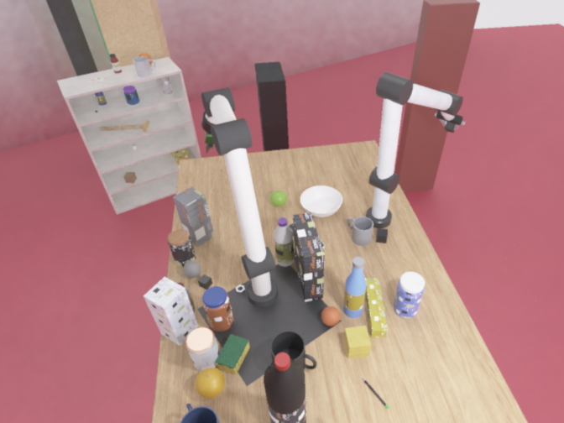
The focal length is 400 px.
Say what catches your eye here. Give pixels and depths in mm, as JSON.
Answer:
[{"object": "mug", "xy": [200, 415], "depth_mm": 977}, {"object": "box", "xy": [308, 256], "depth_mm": 1127}, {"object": "jar", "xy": [217, 308], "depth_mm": 1135}]

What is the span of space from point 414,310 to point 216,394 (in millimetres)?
593

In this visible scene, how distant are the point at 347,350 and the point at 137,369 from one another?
1313 mm

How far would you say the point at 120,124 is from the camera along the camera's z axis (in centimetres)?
272.3

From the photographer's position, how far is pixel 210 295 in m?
1.149

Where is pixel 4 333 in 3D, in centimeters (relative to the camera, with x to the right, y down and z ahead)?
(-141.8, 62.9, 222.2)

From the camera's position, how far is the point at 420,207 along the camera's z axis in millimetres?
2743

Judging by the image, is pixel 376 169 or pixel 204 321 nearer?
pixel 204 321

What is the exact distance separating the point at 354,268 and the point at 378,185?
15.68 inches

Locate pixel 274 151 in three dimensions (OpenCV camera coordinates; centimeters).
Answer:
(-3.0, -28.0, 189.6)

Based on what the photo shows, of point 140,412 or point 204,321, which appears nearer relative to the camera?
point 204,321

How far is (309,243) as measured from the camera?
116.2 cm

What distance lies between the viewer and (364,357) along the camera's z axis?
1.120 m

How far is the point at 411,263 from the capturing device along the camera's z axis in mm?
1353

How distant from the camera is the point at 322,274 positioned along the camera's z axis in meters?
1.191

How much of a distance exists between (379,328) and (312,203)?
0.611m

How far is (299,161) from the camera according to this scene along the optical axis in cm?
182.8

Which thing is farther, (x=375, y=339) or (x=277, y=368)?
(x=375, y=339)
